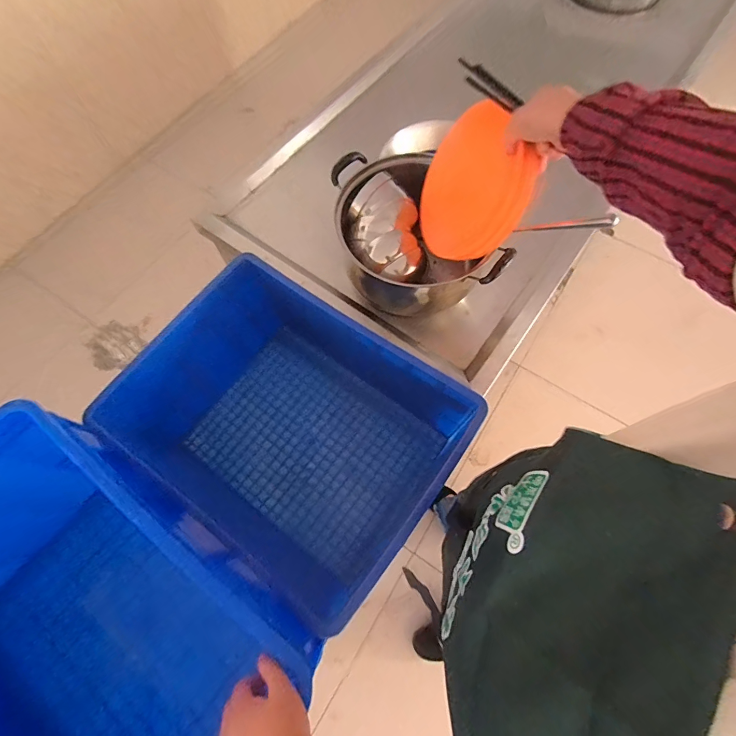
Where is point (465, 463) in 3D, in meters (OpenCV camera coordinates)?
(0.359, 0.349, 1.445)

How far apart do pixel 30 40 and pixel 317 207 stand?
5.878 ft

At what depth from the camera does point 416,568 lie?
131.6 cm

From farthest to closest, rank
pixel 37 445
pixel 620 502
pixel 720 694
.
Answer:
1. pixel 37 445
2. pixel 620 502
3. pixel 720 694

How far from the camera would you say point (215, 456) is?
0.908 metres

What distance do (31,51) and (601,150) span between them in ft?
7.915

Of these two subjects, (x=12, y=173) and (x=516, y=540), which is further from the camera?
(x=12, y=173)

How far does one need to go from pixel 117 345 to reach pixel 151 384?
1.037 m

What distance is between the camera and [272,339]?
3.158 feet

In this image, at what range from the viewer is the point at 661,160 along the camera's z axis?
0.344m

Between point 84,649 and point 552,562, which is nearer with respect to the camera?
point 552,562

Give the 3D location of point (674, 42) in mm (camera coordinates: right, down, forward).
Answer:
(768, -815, 987)

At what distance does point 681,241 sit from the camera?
347 millimetres

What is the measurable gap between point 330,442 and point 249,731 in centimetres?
56.0

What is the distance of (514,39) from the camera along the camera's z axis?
1.205 m

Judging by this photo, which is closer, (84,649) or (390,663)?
(84,649)

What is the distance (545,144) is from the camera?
488 millimetres

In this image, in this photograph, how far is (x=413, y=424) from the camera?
90.5 cm

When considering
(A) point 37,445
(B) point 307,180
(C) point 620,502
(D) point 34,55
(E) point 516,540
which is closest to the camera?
(C) point 620,502

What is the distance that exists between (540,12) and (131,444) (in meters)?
1.574

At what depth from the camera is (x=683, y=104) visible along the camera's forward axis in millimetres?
344

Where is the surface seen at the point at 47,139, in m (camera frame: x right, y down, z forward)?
(-1.545, -1.103, 1.898)

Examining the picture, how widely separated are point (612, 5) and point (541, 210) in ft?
2.573
